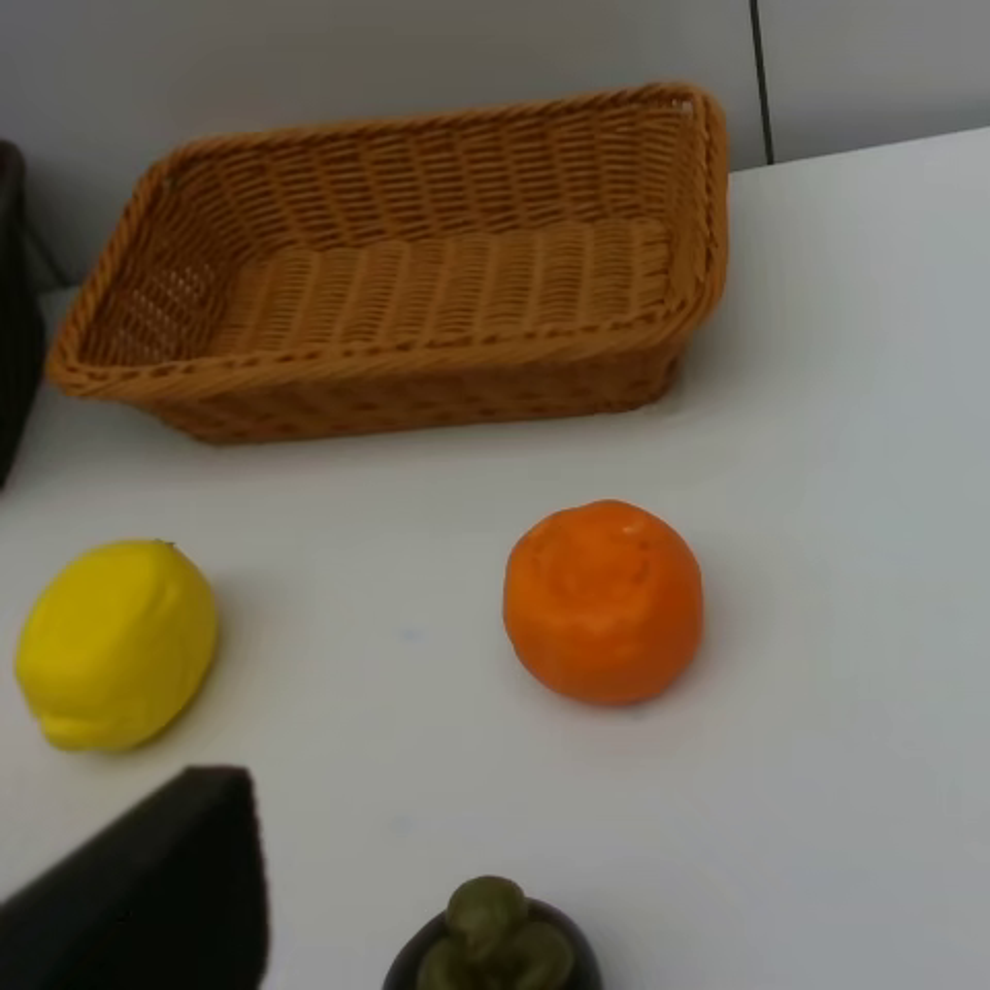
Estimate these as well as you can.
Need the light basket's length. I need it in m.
0.291
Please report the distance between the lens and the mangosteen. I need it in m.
0.335
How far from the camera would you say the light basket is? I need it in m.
0.512
